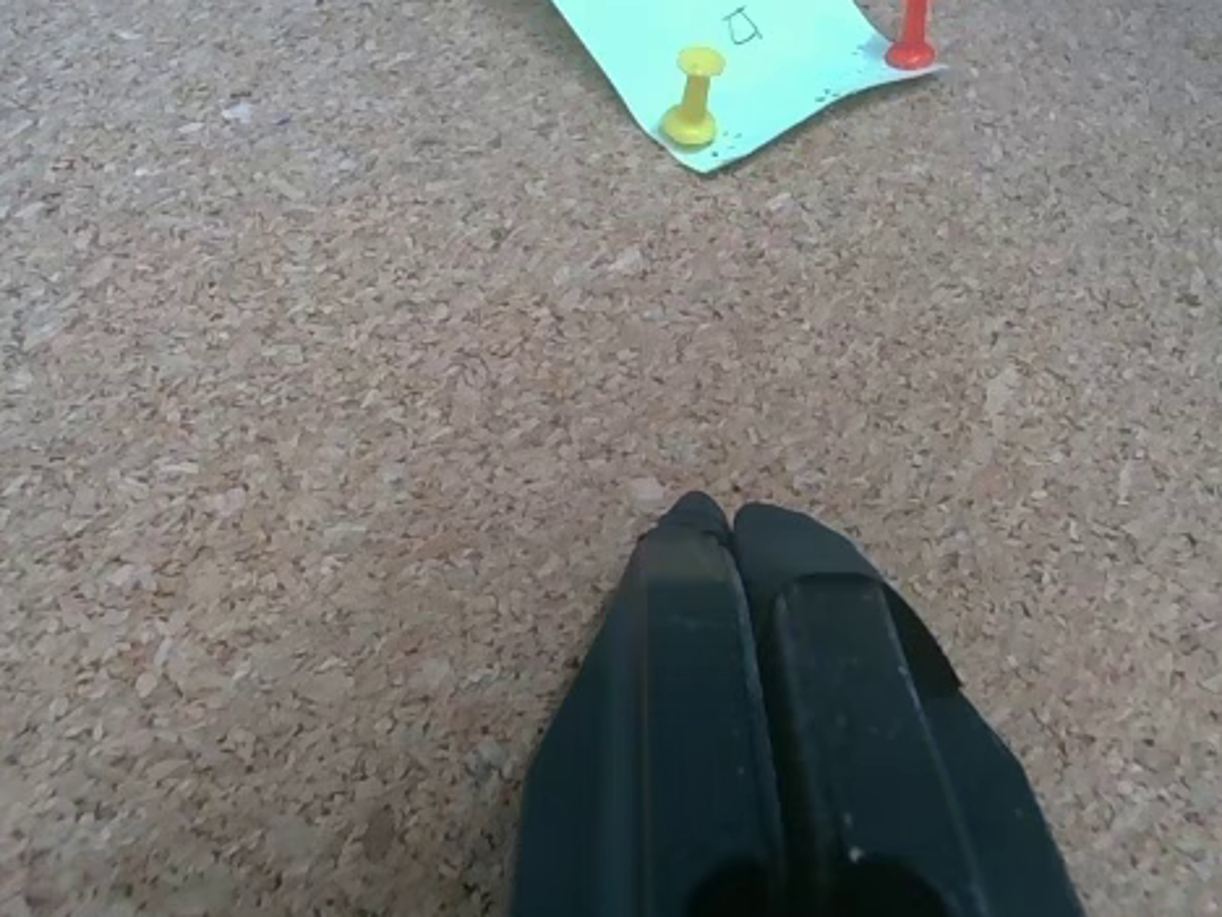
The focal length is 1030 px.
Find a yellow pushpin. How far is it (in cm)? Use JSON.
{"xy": [690, 126], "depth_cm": 14.5}
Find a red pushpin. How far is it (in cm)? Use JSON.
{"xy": [912, 53], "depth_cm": 16.4}
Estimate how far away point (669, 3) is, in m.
0.16
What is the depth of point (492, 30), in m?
0.16
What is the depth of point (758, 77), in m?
0.16
